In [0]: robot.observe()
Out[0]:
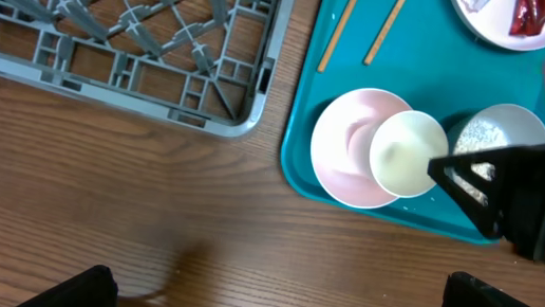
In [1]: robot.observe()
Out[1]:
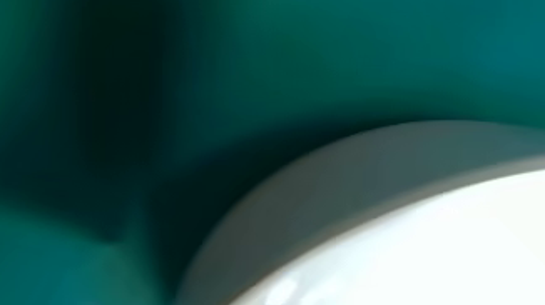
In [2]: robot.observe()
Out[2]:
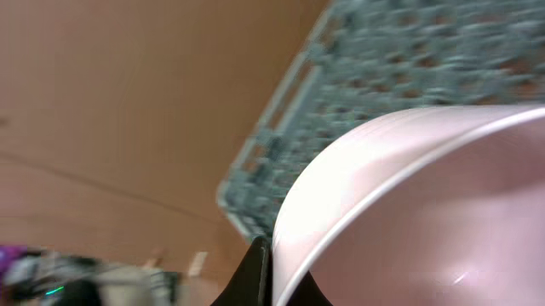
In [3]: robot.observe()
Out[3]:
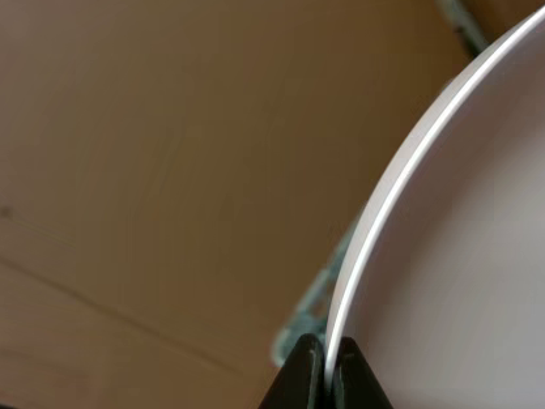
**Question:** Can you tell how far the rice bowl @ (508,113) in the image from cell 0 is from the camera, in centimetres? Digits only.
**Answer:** 36.6

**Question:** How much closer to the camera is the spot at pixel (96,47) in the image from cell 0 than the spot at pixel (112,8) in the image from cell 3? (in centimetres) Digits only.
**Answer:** 13.1

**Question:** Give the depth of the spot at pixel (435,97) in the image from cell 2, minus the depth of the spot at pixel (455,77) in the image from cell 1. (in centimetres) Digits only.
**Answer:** 26.4

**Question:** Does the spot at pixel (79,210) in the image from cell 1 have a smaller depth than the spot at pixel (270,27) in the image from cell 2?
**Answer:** yes

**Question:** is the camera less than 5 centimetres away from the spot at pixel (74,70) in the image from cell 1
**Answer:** no

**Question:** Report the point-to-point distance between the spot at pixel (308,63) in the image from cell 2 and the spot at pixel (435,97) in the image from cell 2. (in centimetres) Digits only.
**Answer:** 23.3

